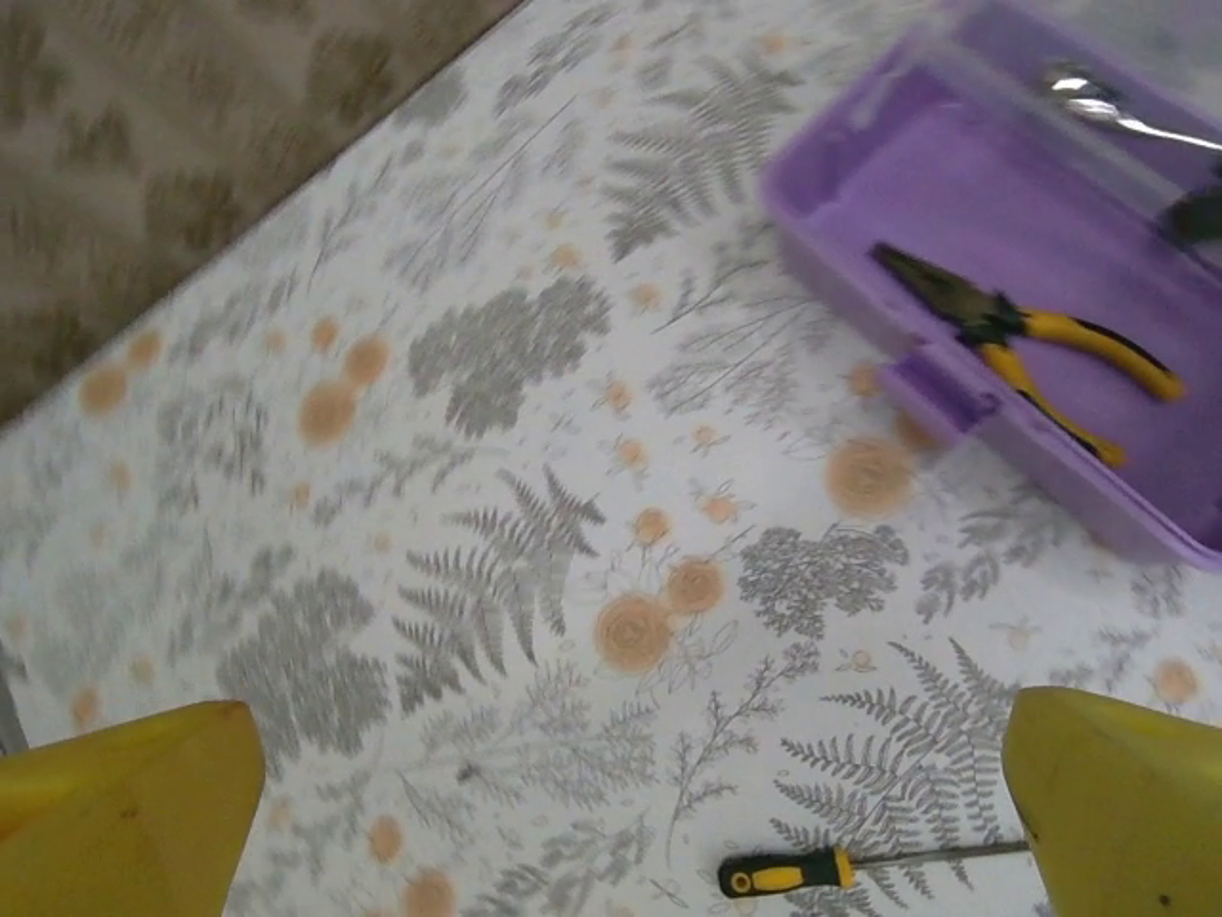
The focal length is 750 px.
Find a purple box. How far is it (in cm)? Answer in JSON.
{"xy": [944, 161], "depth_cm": 41.3}
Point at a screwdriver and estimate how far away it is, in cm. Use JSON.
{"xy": [760, 874], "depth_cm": 34.2}
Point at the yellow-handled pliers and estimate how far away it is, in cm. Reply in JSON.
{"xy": [986, 319], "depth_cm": 37.7}
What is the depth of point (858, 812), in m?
0.352
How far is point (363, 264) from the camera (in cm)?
48.9
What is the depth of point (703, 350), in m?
0.422
